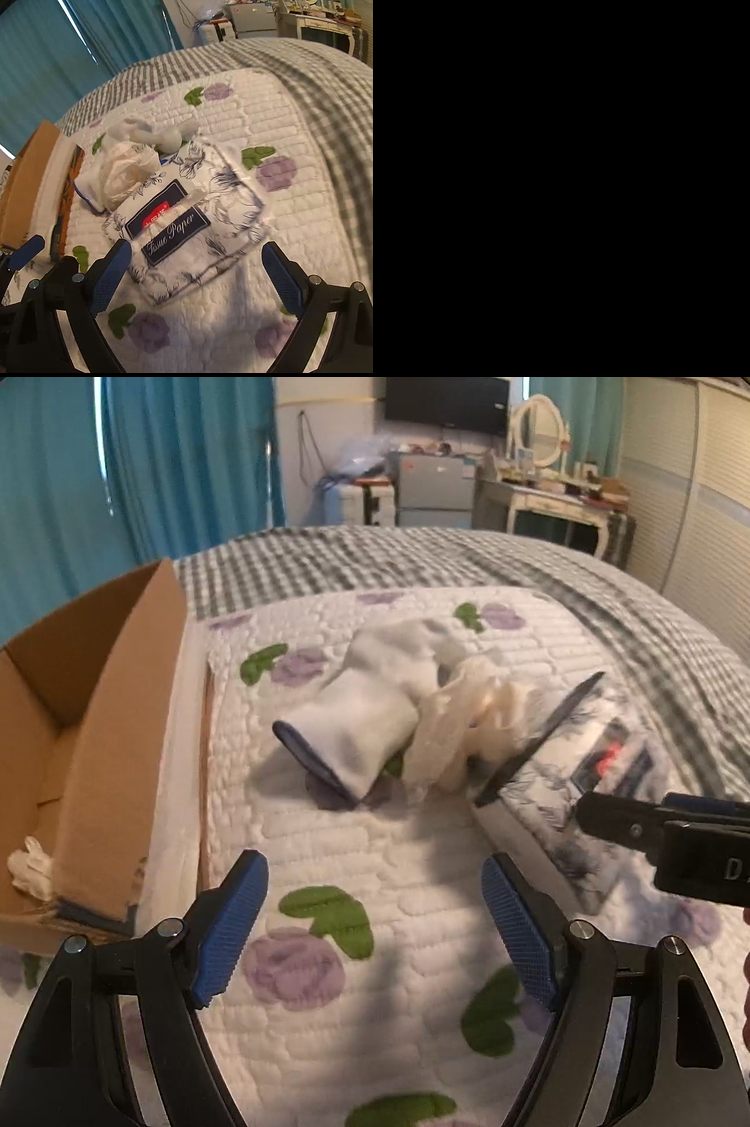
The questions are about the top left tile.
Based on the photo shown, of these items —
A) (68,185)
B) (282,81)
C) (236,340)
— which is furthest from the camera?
(68,185)

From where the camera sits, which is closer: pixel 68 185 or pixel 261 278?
pixel 261 278

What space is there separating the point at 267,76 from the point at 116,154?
9.87 inches

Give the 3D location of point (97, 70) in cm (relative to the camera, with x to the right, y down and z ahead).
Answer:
(-100.0, -128.0, 145.8)

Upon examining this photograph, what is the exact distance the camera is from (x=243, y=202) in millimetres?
99

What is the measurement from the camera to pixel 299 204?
0.143m

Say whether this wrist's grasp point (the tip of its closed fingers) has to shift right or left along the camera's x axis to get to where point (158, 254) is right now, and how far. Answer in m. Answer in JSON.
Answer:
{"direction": "left", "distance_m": 0.027}

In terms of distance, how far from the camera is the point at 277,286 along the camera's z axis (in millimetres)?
76

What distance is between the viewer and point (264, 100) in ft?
0.657

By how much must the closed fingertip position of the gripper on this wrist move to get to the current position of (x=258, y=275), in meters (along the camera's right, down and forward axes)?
(0.051, 0.035, 0.001)

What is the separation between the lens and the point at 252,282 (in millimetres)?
127

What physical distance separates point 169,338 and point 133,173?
0.154m

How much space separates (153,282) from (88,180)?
0.153 meters

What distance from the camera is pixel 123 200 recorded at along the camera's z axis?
0.449ft

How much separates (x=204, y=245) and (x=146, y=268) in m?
0.045

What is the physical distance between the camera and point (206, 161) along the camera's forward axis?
10.8 cm

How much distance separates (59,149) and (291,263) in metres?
0.332

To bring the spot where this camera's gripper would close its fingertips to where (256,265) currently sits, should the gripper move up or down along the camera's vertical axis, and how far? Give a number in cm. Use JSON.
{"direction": "down", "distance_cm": 2.8}

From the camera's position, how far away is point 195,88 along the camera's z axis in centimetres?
25.1

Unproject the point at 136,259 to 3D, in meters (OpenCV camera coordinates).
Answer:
(-0.036, 0.051, 0.114)

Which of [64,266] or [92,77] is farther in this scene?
[92,77]

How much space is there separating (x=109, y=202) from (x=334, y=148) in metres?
0.236

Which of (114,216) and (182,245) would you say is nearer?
(182,245)

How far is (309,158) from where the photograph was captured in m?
0.154

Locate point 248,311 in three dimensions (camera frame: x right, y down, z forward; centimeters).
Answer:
(5.1, 10.5, 11.5)

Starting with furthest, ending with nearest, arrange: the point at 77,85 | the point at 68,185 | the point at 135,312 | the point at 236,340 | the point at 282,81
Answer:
the point at 77,85 > the point at 68,185 > the point at 282,81 > the point at 135,312 > the point at 236,340

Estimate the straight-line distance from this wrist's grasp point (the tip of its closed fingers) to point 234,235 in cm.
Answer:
3.7
